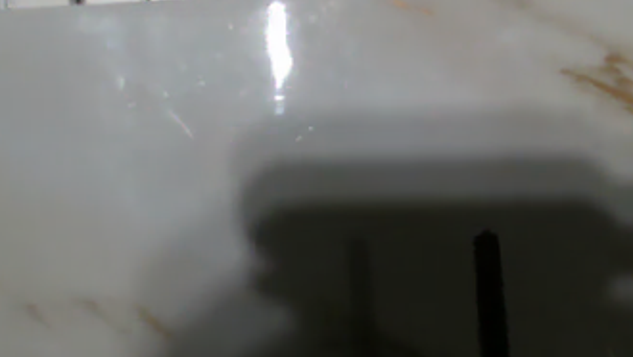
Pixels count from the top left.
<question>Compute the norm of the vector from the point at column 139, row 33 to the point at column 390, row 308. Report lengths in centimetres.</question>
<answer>10.0 centimetres</answer>
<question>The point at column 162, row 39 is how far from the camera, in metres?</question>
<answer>0.228 metres</answer>
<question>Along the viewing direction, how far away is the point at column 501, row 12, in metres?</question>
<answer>0.232 metres</answer>
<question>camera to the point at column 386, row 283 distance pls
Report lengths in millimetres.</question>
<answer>236 millimetres</answer>
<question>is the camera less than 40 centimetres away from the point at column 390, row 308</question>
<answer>yes</answer>
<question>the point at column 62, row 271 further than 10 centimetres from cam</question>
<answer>yes</answer>
